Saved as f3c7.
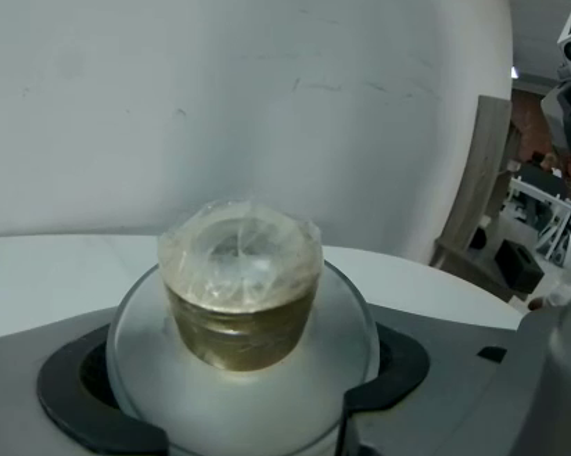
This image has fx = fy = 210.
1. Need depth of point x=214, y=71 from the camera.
19.3 centimeters
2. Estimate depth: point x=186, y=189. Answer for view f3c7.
24.9 centimeters
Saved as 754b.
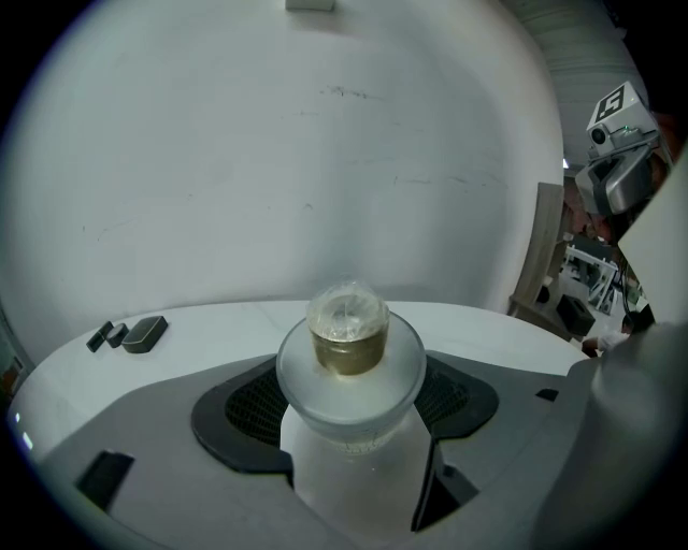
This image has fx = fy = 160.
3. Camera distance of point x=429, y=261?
36.3 centimeters
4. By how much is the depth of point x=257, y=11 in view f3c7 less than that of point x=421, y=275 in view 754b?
19.6 centimeters
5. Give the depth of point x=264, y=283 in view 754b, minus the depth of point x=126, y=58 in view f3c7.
13.1 centimeters
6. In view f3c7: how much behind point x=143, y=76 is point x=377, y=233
40.8 centimeters
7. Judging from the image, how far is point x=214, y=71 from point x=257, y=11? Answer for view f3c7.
9.9 centimeters
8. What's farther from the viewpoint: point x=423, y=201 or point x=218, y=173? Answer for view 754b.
point x=423, y=201
